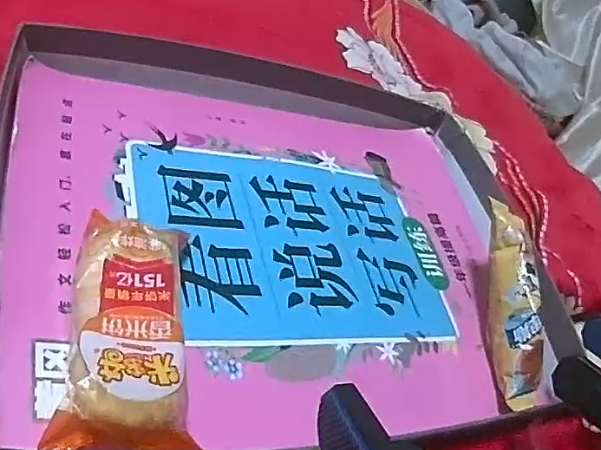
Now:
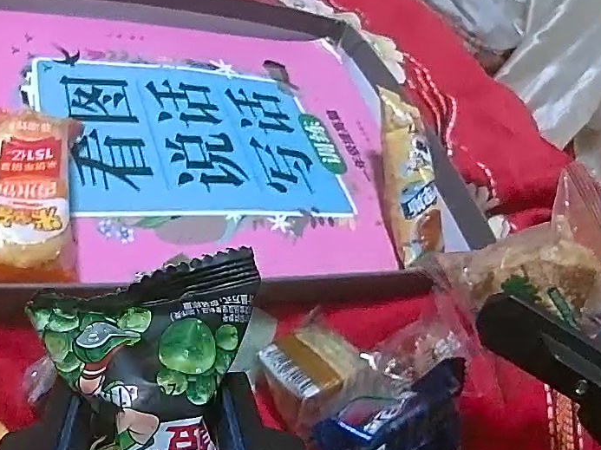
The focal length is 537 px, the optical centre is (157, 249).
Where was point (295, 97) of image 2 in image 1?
[398, 197]
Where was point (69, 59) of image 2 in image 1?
[166, 144]
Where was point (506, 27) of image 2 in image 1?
[566, 93]
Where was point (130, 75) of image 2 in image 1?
[232, 168]
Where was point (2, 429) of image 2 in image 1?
out of view
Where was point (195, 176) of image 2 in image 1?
[305, 297]
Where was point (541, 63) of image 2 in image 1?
[600, 132]
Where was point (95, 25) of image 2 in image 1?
[193, 103]
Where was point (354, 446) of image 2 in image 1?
out of view
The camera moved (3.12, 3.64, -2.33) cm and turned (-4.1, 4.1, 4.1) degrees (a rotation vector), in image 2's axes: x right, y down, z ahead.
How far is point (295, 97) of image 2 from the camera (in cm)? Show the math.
Same point in image 1: (398, 197)
Lens distortion: too large to triangulate
Depth by eye ≈ 33.2 cm
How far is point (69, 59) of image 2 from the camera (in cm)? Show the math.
Same point in image 1: (166, 144)
Lens distortion: too large to triangulate
Depth by eye ≈ 29.3 cm
